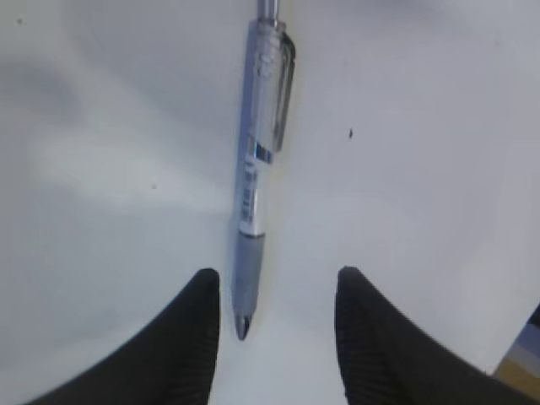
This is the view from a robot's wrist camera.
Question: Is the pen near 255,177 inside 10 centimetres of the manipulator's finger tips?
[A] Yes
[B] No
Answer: A

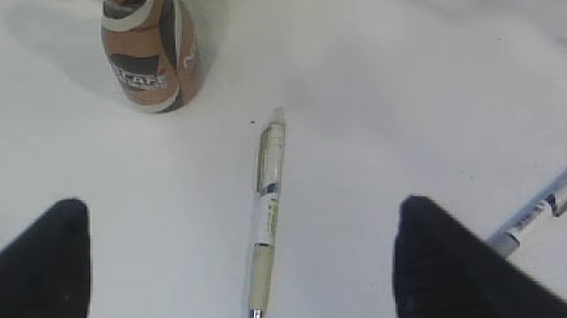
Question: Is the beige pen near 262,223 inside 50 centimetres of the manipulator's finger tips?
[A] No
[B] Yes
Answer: B

